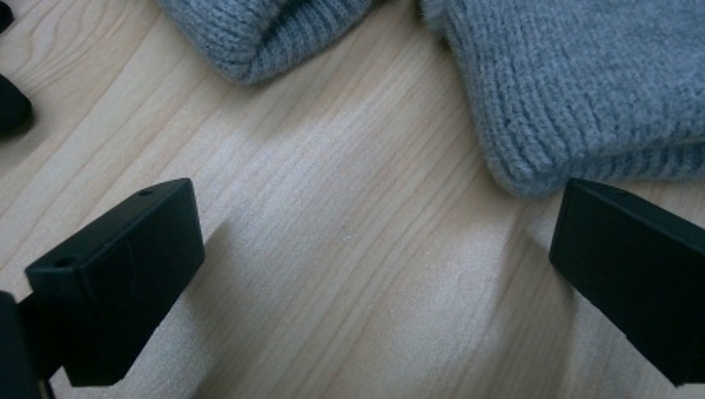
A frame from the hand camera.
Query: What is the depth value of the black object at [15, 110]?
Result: 105 mm.
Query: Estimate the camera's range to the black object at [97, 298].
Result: 58 mm.
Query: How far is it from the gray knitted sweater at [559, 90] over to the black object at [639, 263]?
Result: 46 mm.
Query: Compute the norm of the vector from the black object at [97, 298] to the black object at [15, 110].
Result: 85 mm.
